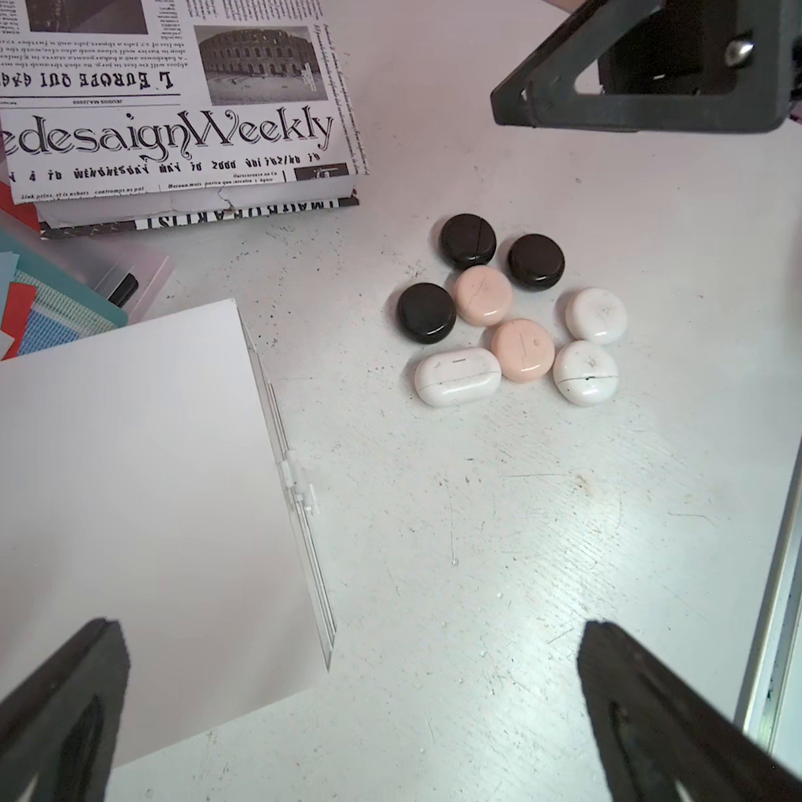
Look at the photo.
1. Move the end effector until it points at the newspaper at (155, 95) — how far in each direction, sideways and vertical? Round it.
left: 16 cm and up: 12 cm
2. The newspaper at (155, 95) — how far ahead of the fingertips along the approach axis? Round it.
approx. 33 cm
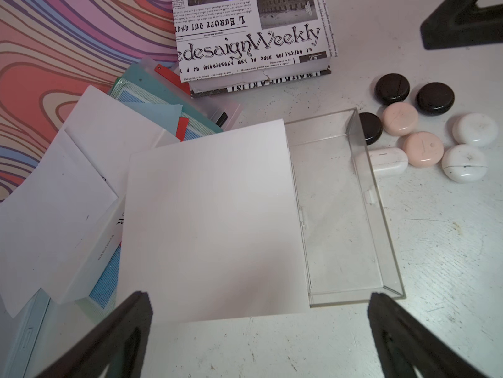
3. Move the end effector until it points at the white box at (109, 131) — how far in each direction, sideways and vertical? Round it.
left: 24 cm and up: 1 cm
4. The newspaper at (233, 36) — how far ahead of the fingertips along the approach axis? Round it.
approx. 34 cm
